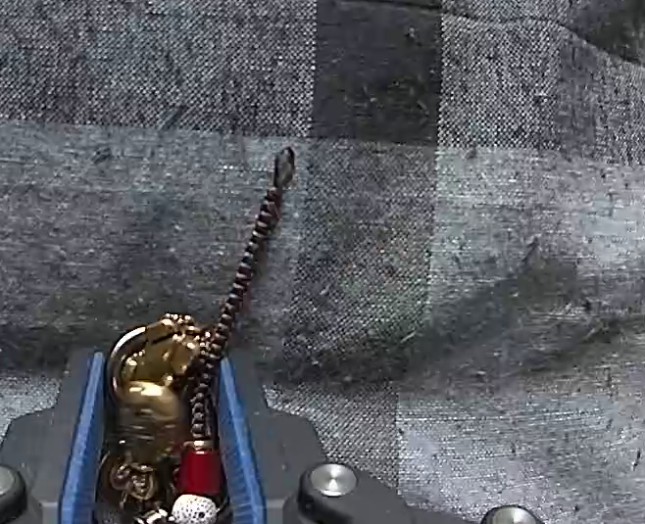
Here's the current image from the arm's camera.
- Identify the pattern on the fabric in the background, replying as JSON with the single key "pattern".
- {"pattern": "checked"}
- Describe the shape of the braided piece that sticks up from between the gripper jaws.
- It is long, thin and slightly curved, like a cord.
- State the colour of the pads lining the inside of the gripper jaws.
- The pads are blue.
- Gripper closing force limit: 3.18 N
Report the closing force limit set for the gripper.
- 3.18 N
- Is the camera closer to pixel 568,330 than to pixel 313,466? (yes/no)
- No.
